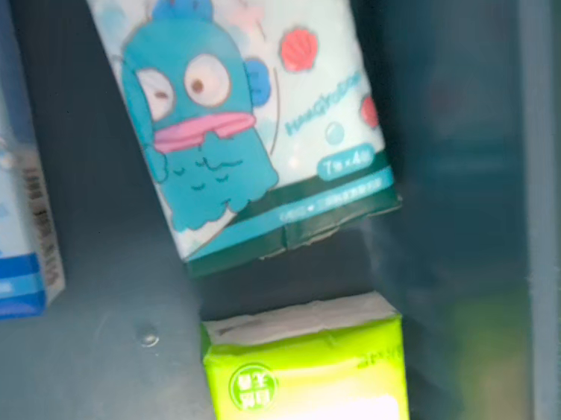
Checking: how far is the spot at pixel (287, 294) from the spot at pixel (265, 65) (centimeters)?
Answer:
They're about 6.4 cm apart.
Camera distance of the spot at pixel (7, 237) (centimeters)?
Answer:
It's about 11.2 cm away.
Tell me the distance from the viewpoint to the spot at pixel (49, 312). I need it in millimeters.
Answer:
It's 139 mm away.
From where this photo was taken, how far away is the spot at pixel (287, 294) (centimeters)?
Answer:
14.7 cm.
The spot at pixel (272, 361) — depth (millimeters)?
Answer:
The camera is 123 mm from the spot at pixel (272, 361).
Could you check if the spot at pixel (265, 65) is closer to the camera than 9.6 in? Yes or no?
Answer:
yes
